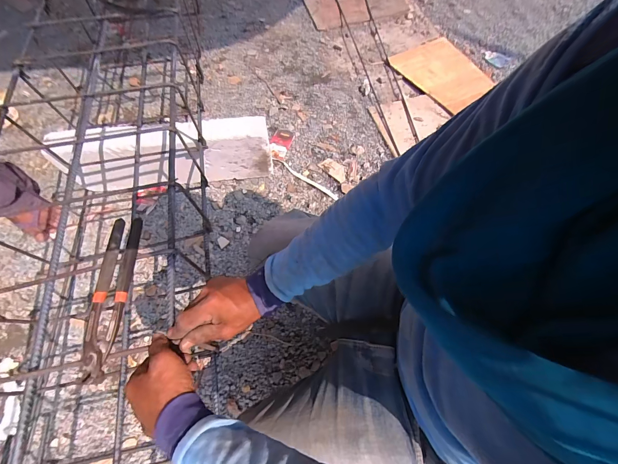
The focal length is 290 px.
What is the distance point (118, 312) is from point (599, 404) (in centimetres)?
45.8

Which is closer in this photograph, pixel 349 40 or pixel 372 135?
pixel 372 135

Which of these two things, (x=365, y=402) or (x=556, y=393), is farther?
(x=365, y=402)

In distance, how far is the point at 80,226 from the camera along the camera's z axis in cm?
89.2

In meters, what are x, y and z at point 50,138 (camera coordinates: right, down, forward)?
(-0.684, -0.247, 0.779)

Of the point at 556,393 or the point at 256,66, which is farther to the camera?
the point at 256,66

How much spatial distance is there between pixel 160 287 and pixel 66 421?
35.3 centimetres

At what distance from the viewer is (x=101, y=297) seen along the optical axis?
394mm

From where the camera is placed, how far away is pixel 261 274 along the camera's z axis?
0.414 metres

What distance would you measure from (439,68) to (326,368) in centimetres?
122.4

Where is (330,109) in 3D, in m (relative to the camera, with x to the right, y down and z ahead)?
(0.081, -0.458, 1.101)

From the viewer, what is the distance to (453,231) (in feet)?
0.607

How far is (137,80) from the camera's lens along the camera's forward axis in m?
1.173

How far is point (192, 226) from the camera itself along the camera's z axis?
2.954 ft

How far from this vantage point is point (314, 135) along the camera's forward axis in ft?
3.443

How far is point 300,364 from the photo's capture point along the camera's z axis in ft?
2.410

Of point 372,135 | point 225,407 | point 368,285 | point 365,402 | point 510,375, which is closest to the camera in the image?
point 510,375

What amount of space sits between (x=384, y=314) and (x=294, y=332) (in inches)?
14.61

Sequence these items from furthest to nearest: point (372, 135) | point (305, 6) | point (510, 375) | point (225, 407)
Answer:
1. point (305, 6)
2. point (372, 135)
3. point (225, 407)
4. point (510, 375)

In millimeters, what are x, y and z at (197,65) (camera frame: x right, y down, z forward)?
(-327, -489, 865)

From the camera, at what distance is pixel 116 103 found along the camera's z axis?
1090mm

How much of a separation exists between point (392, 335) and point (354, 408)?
4.70 inches

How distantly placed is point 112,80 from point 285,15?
31.58 inches
